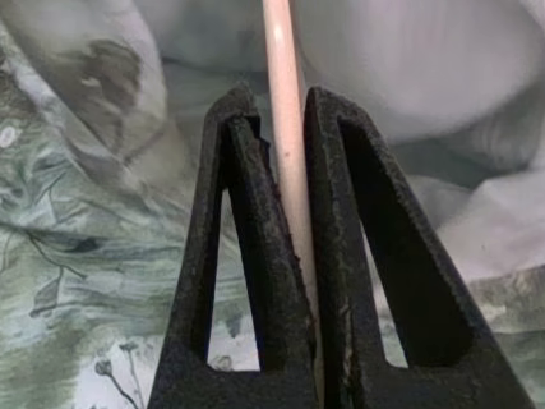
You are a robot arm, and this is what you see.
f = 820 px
straight-line distance the surface at (61, 290) to the surface at (58, 246)	3 cm
range offset the surface at (61, 290) behind the surface at (294, 254)	27 cm
range the surface at (329, 198) to the surface at (437, 391)	3 cm
measured depth of the surface at (58, 246)	39 cm
